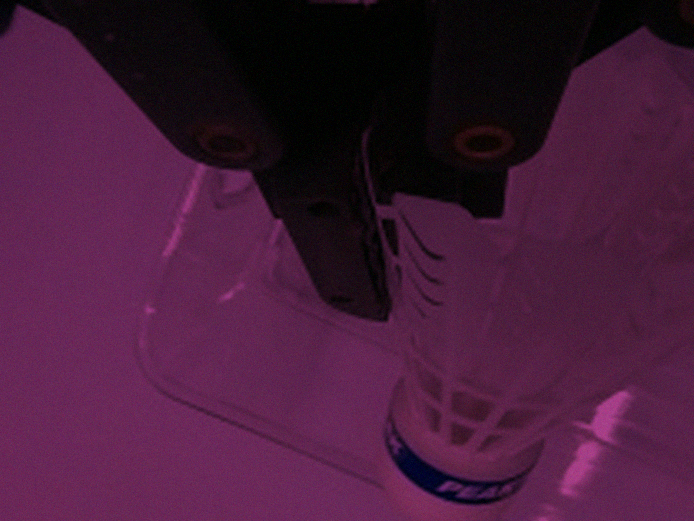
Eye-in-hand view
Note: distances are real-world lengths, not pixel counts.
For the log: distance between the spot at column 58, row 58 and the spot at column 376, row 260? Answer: Estimated: 15.1 cm.
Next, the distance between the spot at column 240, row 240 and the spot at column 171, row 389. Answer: Close to 5.2 cm.
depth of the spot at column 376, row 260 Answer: Approximately 10.5 cm.
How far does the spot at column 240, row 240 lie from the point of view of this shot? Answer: It's 21.8 cm away.
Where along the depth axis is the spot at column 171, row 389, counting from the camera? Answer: Approximately 23.0 cm.
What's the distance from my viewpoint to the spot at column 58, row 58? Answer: 21.8 cm, roughly.
